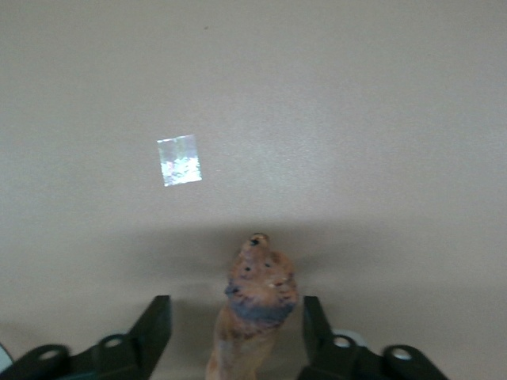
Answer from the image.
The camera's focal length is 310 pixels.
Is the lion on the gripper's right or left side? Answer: right
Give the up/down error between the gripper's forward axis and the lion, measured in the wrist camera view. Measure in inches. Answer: 0.6 up
